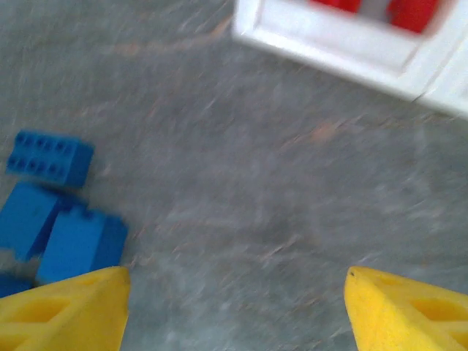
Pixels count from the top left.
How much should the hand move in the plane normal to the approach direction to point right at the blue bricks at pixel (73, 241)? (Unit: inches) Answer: left by 3.8, down by 1.5
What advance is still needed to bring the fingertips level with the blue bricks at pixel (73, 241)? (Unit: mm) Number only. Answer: 64
